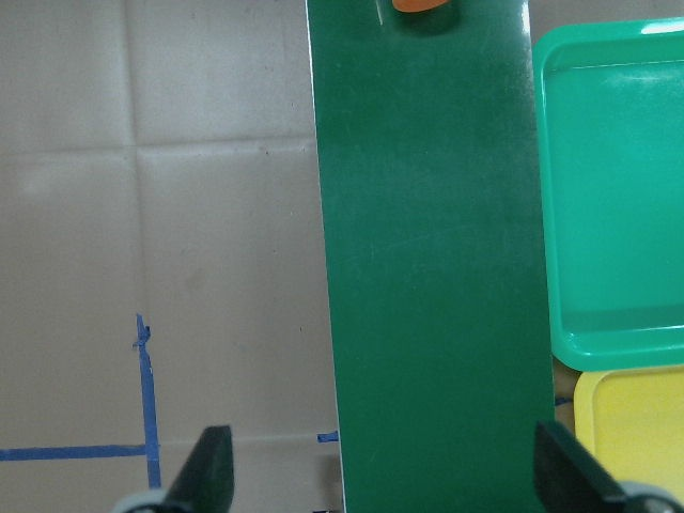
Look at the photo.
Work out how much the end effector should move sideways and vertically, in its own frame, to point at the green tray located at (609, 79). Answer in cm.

The gripper should go 20.2 cm right and 17.9 cm up.

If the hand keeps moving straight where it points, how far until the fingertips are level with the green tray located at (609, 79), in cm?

25.5 cm or so.

